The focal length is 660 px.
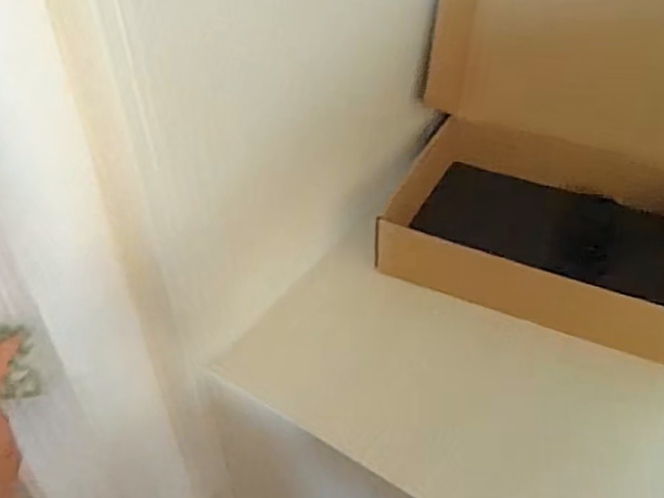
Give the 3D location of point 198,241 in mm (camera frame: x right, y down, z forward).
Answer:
(-126, -10, 658)

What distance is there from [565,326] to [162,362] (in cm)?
43.6

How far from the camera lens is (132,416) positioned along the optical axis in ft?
2.365

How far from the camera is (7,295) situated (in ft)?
1.714

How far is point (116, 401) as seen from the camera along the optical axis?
0.692 meters

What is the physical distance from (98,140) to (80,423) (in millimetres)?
279

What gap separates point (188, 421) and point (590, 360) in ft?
1.471

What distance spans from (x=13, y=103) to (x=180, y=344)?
0.902ft

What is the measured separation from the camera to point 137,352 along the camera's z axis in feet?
2.301

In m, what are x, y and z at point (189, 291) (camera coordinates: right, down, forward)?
(-0.133, 0.038, 0.654)

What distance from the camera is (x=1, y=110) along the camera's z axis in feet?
1.630

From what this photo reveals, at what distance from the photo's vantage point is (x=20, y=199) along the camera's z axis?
1.751 feet

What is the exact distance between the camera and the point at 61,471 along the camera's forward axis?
0.647 meters

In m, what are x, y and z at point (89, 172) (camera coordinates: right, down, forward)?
(-0.205, -0.068, 0.588)

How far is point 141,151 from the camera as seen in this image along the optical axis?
53.7cm

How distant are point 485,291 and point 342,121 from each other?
268mm

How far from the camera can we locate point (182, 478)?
2.785 feet
